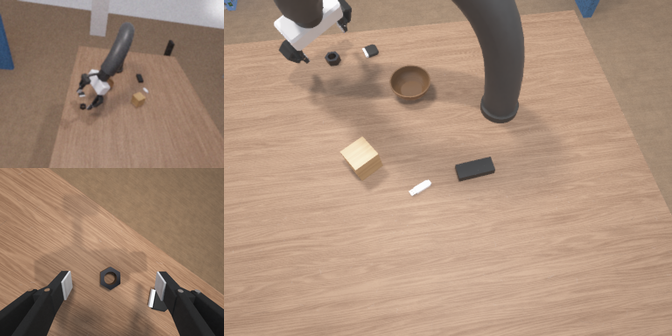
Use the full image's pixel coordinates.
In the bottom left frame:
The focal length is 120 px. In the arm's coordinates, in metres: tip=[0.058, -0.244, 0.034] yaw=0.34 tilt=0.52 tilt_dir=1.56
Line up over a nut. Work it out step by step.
Nut: at (115, 282)
Where the gripper would land: (106, 276)
Error right in the image ≈ 0.012 m
Error up in the image ≈ -0.008 m
Image right, in the arm's axes = (cos(yaw), sin(yaw)) = (cos(0.34), sin(0.34)) = (0.943, 0.333)
Image up, in the arm's axes = (-sin(yaw), cos(yaw)) = (-0.333, 0.943)
Move = error right · image right + error up · image up = 0.012 · (0.943, 0.333) + (-0.008) · (-0.333, 0.943) = (0.014, -0.004) m
Goal = tip + move = (0.058, -0.244) + (0.014, -0.004) = (0.072, -0.248) m
Distance to move = √(0.014² + (-0.004)²) = 0.015 m
Lined up before the move (within 0.02 m)? 0.015 < 0.02, so yes
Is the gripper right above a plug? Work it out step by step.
Plug: at (156, 302)
Where the gripper would land: (106, 276)
Error right in the image ≈ 0.086 m
Error up in the image ≈ -0.043 m
Image right, in the arm's axes = (cos(yaw), sin(yaw)) = (cos(0.34), sin(0.34)) = (0.943, 0.333)
Image up, in the arm's axes = (-sin(yaw), cos(yaw)) = (-0.333, 0.943)
Move = error right · image right + error up · image up = 0.086 · (0.943, 0.333) + (-0.043) · (-0.333, 0.943) = (0.095, -0.012) m
Goal = tip + move = (0.058, -0.244) + (0.095, -0.012) = (0.153, -0.256) m
Distance to move = √(0.095² + (-0.012)²) = 0.096 m
Lined up (within 0.02 m)? 0.096 ≥ 0.02, so no
